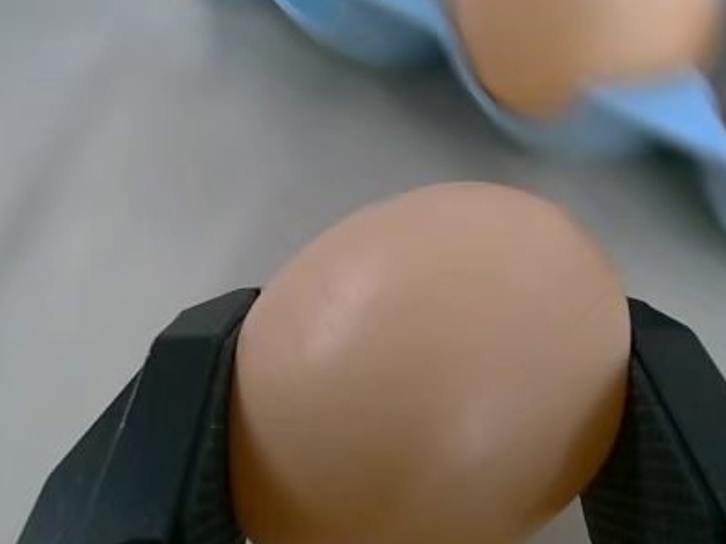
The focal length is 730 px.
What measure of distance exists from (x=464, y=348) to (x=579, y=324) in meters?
0.01

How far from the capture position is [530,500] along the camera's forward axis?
0.07 metres

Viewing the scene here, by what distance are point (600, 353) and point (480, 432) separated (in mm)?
16

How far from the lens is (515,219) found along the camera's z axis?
78mm

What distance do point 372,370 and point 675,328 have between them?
0.04m

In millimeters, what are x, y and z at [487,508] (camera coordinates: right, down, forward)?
(12, 22, 68)

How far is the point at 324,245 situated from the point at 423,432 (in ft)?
0.08

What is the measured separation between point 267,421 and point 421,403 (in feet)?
0.05

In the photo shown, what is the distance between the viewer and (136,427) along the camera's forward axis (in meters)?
0.07

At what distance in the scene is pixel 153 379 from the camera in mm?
72

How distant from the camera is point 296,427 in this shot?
2.71 inches

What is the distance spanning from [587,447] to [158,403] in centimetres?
4.2

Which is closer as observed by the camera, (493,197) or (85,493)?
(85,493)

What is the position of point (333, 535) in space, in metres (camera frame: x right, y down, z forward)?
(-0.003, 0.025, 0.069)

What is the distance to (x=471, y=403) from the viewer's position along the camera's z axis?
0.07 m

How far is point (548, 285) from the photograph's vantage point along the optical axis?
7.3cm

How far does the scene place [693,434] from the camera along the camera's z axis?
2.49 inches

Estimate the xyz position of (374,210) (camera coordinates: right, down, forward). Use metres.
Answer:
(0.001, -0.007, 0.083)

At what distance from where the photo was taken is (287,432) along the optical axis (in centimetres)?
6.9
